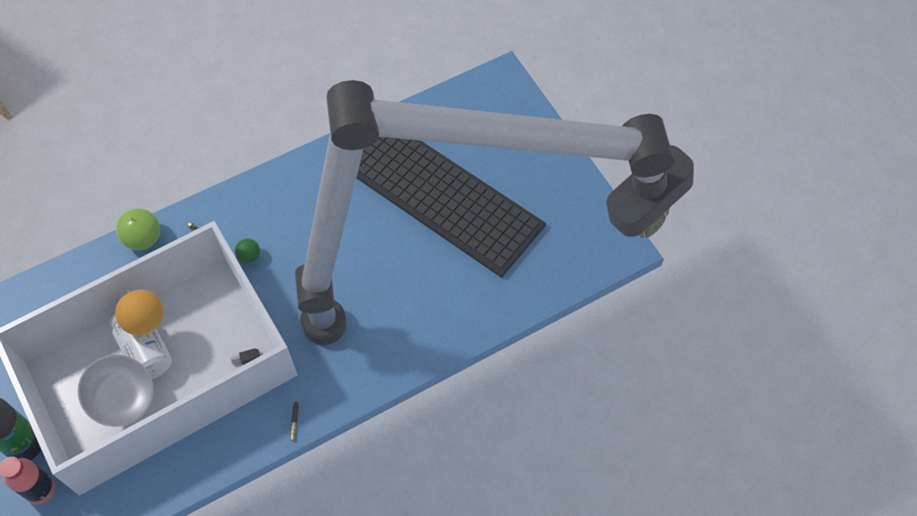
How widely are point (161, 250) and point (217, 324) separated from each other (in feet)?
0.522

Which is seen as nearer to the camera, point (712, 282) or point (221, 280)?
point (221, 280)

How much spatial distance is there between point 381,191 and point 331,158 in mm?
569

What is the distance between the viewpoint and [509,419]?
2484mm

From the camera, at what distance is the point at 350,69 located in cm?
295.2

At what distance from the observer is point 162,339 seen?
5.689 feet

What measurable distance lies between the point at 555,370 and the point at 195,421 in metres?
1.115

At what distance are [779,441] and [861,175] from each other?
804 millimetres

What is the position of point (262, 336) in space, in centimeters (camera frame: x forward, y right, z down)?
(173.7, -32.6, 13.0)

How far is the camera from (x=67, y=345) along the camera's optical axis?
1729mm

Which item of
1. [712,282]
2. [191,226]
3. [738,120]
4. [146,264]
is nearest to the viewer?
[146,264]

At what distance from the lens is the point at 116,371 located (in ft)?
5.392

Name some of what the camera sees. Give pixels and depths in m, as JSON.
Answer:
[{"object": "bottle", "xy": [27, 479], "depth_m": 1.534}, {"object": "keyboard", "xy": [450, 201], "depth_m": 1.840}]

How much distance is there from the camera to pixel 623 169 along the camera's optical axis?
9.198ft

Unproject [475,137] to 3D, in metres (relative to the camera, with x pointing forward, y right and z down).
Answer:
(1.260, 0.020, -0.146)

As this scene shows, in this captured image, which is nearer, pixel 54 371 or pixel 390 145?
pixel 54 371

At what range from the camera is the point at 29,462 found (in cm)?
154.8

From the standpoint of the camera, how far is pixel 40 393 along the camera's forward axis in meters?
1.690
